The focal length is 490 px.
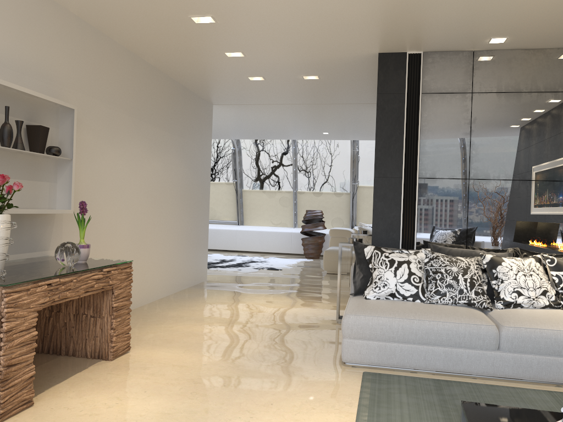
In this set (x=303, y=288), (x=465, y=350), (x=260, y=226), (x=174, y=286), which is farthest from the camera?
(x=260, y=226)

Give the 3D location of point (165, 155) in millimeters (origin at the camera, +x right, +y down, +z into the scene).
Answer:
(-1505, -718, 6339)

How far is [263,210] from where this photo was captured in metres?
13.6

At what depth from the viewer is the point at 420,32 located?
4.51m

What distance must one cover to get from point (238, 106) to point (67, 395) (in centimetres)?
583

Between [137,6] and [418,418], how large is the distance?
12.5 feet

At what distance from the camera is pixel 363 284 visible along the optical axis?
14.8 ft

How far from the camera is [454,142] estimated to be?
498 centimetres

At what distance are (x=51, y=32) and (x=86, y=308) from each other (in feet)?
7.56

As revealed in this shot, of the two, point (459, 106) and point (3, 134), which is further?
point (459, 106)

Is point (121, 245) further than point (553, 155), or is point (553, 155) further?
point (121, 245)

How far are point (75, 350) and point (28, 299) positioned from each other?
1177 mm

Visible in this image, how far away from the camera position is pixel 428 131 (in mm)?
5033

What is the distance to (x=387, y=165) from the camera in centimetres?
511

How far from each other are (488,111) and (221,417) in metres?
3.89

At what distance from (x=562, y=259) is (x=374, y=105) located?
4058mm

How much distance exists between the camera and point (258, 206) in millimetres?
13555

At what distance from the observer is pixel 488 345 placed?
3599mm

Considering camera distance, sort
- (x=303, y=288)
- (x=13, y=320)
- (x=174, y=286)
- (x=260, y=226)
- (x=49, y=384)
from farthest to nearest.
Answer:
(x=260, y=226) > (x=303, y=288) > (x=174, y=286) > (x=49, y=384) > (x=13, y=320)

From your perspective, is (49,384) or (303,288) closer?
(49,384)

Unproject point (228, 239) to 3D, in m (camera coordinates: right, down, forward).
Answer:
(-1.45, 0.79, 13.35)

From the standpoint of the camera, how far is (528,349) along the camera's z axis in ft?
11.6

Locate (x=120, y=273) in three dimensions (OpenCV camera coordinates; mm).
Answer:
(-1261, 494, 3822)
